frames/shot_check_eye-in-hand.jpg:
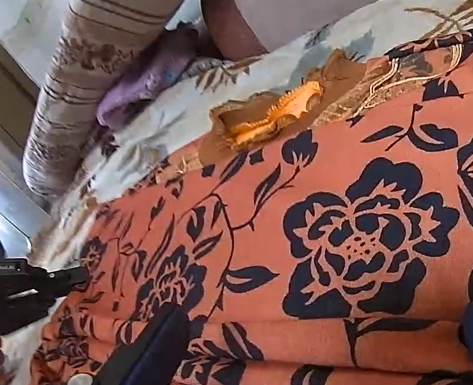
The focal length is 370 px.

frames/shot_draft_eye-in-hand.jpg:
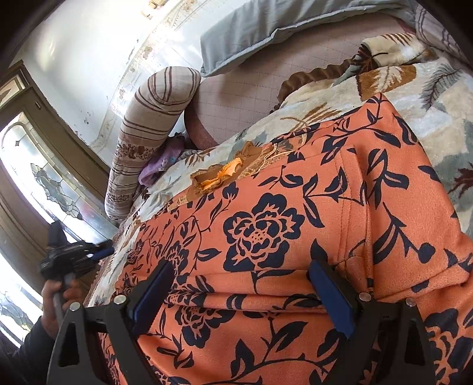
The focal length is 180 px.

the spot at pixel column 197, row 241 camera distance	0.19 metres
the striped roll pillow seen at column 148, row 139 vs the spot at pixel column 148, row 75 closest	the striped roll pillow seen at column 148, row 139
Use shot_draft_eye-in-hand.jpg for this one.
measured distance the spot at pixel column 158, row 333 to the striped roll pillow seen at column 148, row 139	0.47 metres
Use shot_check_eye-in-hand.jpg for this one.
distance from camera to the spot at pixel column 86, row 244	0.39 metres
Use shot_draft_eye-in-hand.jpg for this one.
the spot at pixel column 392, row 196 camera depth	0.08 metres
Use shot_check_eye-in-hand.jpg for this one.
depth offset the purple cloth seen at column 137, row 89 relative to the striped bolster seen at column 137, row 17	0.11 metres
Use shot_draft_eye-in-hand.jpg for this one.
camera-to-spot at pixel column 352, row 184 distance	0.11 metres
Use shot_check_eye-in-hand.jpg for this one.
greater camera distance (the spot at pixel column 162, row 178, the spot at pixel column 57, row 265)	the spot at pixel column 57, row 265
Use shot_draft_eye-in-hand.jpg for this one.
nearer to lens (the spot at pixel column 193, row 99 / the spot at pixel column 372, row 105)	the spot at pixel column 372, row 105
